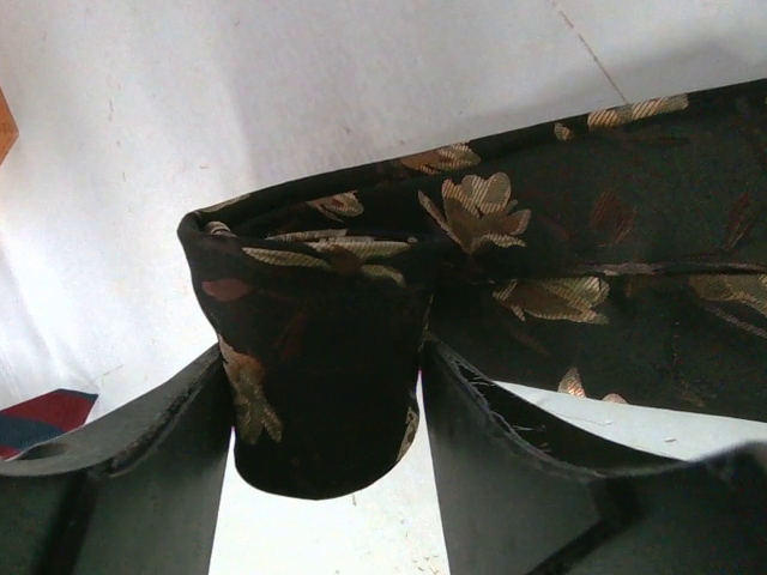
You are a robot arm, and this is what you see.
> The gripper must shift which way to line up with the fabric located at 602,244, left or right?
right
